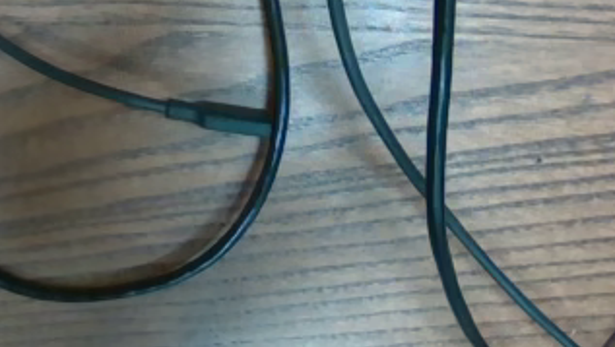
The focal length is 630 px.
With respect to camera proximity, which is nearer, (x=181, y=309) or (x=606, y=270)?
(x=181, y=309)

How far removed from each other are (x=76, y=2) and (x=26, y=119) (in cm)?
4.2

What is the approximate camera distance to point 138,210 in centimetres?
21.7

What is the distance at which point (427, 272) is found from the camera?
23.6 centimetres

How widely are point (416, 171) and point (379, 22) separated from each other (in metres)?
0.053

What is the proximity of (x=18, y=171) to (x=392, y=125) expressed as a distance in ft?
0.428

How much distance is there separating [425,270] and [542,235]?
4.5 cm

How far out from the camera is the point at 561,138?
23.4cm

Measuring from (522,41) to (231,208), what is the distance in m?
0.115

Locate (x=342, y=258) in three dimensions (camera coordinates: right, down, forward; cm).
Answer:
(1.2, 3.1, 23.1)

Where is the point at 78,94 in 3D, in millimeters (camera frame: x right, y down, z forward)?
(-77, -27, 207)

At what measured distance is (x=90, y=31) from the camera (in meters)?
0.204

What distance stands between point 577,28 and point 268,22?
0.106 meters

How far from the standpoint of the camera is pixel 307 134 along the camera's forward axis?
0.724 ft

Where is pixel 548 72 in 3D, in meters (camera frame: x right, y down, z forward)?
(0.082, -0.035, 0.229)

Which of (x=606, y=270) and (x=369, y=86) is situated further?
(x=606, y=270)

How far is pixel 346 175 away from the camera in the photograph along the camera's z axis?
0.225 metres

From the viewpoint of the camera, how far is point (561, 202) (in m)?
0.239

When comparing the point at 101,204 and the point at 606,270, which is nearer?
the point at 101,204

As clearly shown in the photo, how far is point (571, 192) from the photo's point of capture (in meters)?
0.239

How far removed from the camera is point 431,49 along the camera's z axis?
22.2 cm
